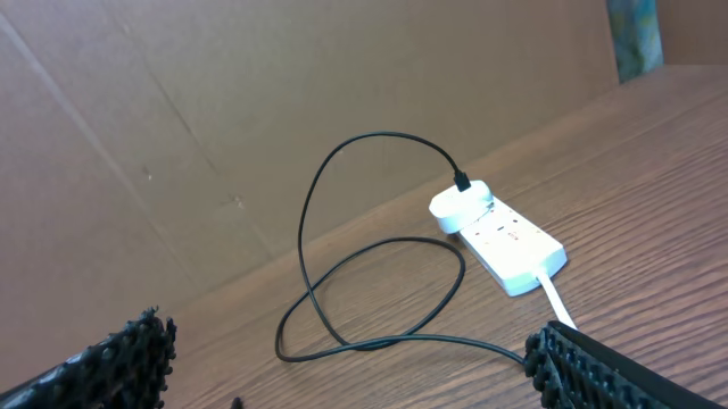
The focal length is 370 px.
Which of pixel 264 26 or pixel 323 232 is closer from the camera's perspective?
pixel 264 26

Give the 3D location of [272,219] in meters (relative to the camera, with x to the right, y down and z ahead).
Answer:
(-0.152, 0.030, 0.639)

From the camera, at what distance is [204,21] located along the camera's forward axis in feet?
1.749

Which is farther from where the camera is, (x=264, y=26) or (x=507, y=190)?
(x=264, y=26)

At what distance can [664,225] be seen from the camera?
32.0 cm

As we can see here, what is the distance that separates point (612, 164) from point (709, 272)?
196mm

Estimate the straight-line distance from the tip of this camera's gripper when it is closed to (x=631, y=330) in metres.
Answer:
0.257

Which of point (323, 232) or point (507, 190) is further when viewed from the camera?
point (323, 232)

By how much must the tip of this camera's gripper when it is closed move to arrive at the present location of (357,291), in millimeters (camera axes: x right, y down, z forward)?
(-3, 74, 358)

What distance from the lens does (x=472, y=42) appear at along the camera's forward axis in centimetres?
57.6

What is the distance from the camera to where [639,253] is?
12.08 inches

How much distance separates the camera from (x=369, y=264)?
49.5 cm

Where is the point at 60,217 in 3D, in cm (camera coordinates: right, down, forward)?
(-49.6, 2.5, 60.5)

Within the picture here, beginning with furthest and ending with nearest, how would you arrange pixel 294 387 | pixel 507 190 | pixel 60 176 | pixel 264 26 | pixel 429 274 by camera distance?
pixel 60 176 → pixel 264 26 → pixel 507 190 → pixel 429 274 → pixel 294 387

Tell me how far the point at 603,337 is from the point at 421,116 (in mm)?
425

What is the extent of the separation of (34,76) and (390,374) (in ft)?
2.108

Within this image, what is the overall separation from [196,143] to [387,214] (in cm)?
32.6

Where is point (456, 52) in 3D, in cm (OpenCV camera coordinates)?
(15.1, -23.6, 57.9)

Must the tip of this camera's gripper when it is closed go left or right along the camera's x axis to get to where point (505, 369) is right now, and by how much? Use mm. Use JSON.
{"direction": "right", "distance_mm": 110}

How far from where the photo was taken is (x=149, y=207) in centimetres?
61.3

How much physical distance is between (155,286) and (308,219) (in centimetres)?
30.4

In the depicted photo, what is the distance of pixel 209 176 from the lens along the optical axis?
606 mm

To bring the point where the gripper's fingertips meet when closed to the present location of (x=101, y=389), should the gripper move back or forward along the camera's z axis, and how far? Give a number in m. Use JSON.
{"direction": "back", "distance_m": 0.027}

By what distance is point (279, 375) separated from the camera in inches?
15.30

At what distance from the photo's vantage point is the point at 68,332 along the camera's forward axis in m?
0.671

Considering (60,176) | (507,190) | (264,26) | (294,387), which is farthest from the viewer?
(60,176)

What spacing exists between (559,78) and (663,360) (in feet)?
1.641
